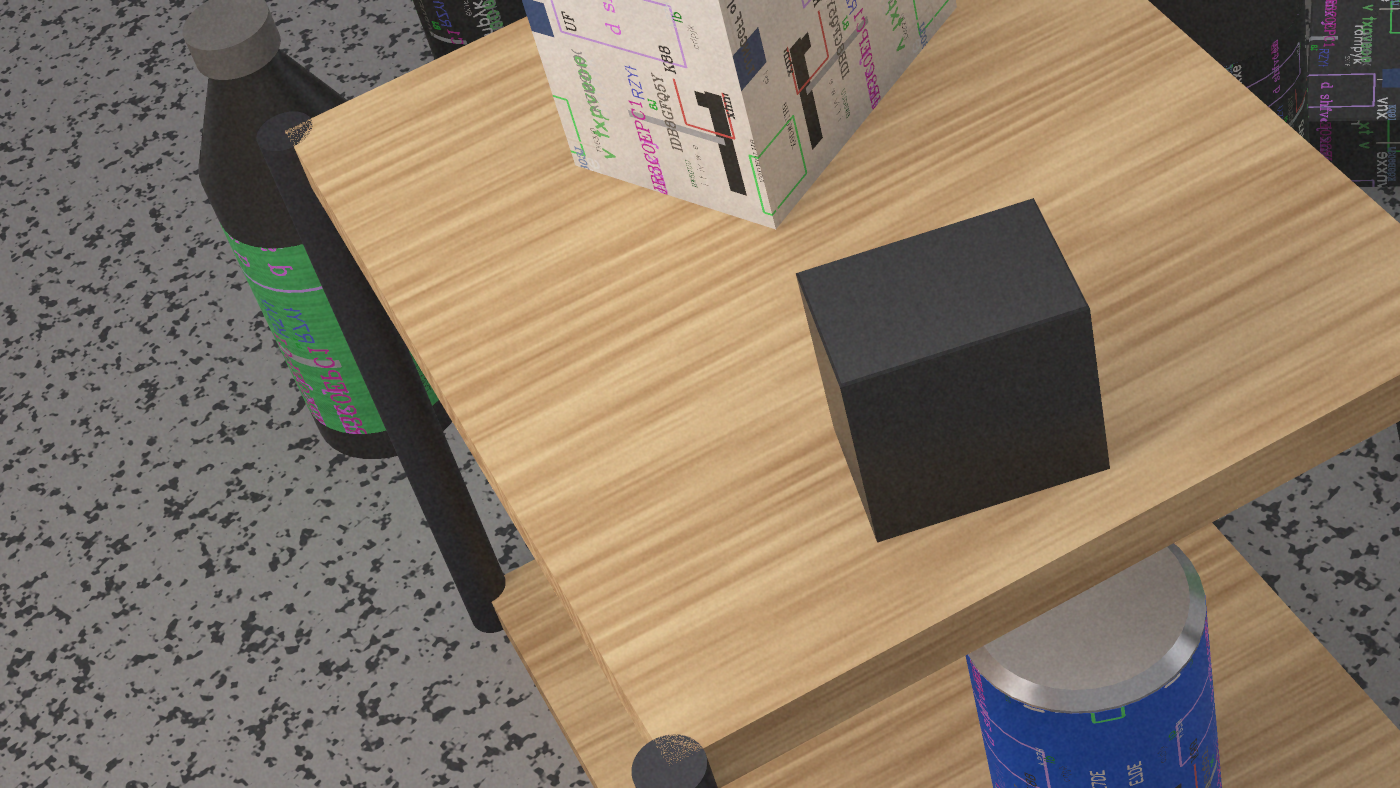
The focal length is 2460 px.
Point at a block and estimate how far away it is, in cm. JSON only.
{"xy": [957, 368], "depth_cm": 53.1}
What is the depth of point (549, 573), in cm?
58.6
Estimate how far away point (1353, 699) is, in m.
0.765
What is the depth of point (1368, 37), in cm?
93.7
